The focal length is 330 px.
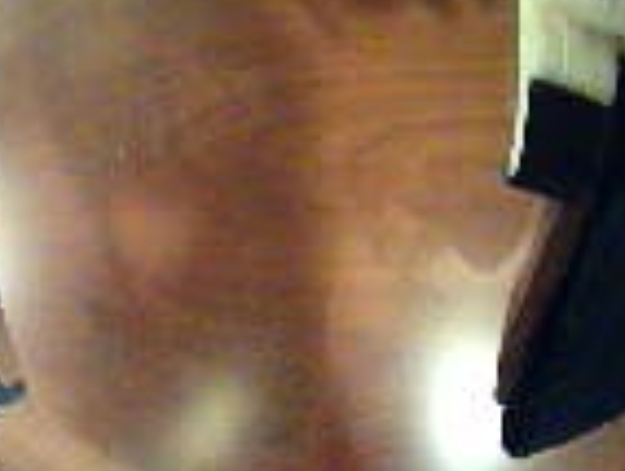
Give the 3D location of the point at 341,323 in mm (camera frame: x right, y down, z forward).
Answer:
(18, 51, 202)

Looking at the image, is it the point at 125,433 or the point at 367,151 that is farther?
the point at 125,433

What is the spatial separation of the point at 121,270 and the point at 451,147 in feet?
0.765

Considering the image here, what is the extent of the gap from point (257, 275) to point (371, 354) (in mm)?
83

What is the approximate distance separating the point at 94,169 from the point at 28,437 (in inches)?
136.49

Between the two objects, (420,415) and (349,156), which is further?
(420,415)

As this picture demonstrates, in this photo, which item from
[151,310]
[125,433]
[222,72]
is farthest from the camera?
[125,433]

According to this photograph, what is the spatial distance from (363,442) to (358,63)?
23.2cm

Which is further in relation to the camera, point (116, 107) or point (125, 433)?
point (125, 433)

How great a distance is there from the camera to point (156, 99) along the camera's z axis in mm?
182

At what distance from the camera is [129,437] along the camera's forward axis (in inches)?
11.26

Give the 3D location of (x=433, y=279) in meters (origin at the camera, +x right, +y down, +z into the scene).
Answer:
(0.065, 0.023, 0.185)

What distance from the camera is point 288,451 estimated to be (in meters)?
0.239

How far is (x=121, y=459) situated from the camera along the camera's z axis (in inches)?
11.98

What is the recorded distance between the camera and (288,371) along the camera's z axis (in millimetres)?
218

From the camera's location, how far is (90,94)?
0.618 feet

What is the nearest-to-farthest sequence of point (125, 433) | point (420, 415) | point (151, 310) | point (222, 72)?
point (222, 72) < point (420, 415) < point (151, 310) < point (125, 433)

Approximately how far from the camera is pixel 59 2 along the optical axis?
168 millimetres

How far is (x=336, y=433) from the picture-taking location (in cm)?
22.5

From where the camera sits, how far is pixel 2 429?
86.13 inches

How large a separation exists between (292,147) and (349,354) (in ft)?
0.411

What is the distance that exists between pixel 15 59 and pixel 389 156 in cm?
32.5

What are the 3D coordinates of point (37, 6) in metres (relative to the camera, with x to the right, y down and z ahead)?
(-0.214, -0.203, 0.171)
